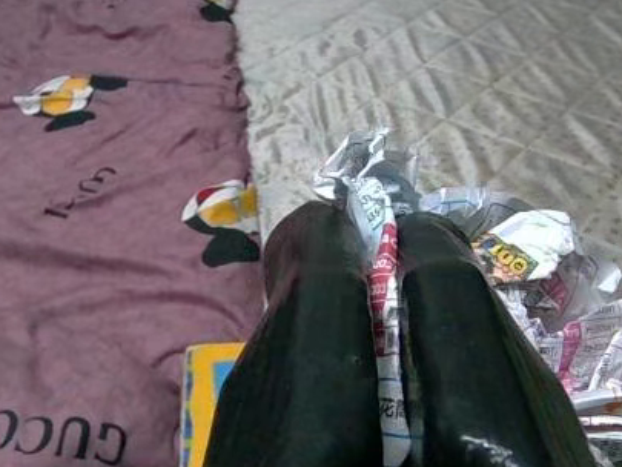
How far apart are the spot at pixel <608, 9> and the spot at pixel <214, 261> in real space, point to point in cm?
70.6cm

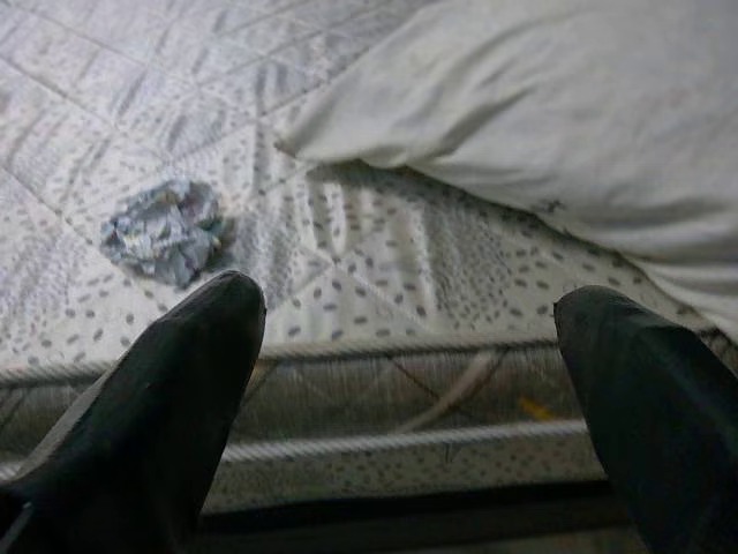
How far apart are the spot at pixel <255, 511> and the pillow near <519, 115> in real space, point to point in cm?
38.0cm

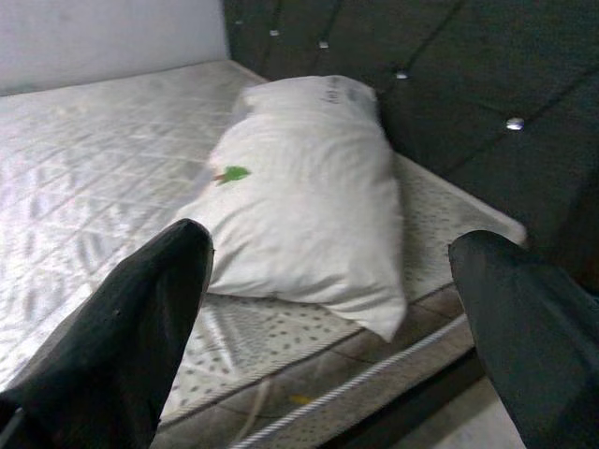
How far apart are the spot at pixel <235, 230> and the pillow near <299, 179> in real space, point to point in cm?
11.2cm

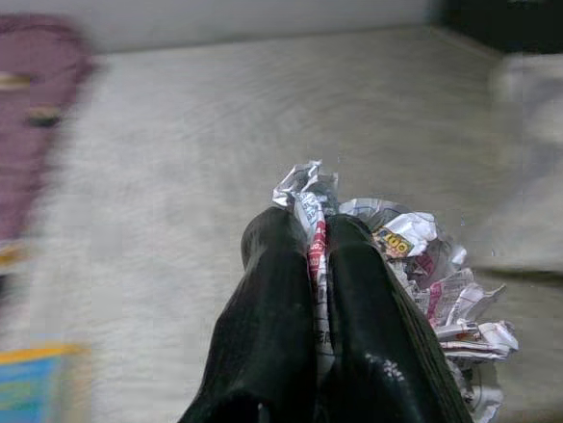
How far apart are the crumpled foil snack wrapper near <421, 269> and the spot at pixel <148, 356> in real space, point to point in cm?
40.8cm

